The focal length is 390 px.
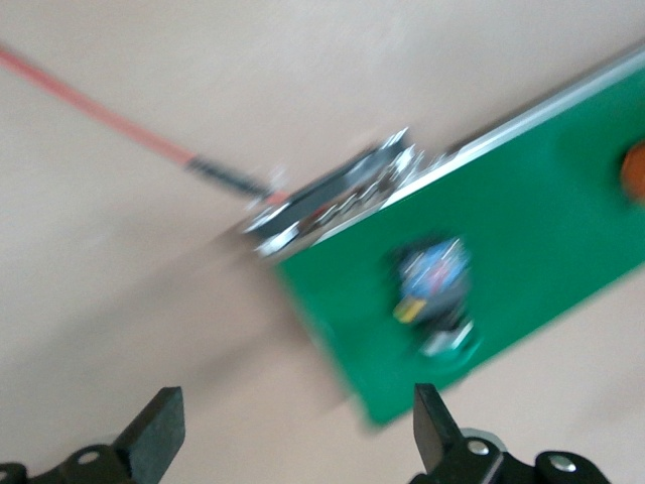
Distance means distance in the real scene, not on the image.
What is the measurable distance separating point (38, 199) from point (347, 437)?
317mm

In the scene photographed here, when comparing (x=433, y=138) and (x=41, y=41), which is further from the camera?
(x=433, y=138)

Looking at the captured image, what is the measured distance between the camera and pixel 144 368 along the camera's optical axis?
0.987 ft

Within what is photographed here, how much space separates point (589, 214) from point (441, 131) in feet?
0.40

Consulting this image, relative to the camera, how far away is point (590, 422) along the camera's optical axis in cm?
44.3

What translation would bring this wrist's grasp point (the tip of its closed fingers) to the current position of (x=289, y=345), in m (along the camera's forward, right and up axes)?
(0.162, -0.020, -0.020)

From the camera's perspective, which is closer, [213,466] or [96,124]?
[96,124]

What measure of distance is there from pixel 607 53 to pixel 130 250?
0.41 metres

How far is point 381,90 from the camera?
28.8cm

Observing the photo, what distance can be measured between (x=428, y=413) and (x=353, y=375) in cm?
14.6

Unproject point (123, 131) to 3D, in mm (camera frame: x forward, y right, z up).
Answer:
(255, -133, 76)

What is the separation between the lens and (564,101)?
250mm

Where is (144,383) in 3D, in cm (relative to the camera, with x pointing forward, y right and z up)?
(30.4, -14.2, -10.8)

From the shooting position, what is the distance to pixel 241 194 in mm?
284

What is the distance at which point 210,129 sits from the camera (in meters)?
0.27

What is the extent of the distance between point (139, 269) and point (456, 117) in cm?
26.7

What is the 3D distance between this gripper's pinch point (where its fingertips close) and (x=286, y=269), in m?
0.09

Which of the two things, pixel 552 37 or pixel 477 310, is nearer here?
pixel 477 310

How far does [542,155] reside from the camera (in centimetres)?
25.4

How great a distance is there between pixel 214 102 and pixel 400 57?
0.14 metres

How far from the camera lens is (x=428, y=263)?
0.836ft

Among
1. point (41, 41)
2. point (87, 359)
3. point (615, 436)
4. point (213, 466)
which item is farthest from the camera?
point (615, 436)

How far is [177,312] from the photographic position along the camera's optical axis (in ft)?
0.97

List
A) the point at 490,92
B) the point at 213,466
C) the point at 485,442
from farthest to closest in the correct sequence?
the point at 213,466, the point at 490,92, the point at 485,442

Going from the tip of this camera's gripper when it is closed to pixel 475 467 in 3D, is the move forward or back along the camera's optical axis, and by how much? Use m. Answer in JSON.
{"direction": "back", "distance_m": 0.068}

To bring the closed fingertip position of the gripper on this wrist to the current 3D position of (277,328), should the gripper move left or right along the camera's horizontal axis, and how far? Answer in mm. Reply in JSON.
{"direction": "left", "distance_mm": 29}

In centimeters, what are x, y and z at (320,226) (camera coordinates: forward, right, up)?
(24.0, -0.3, 1.2)
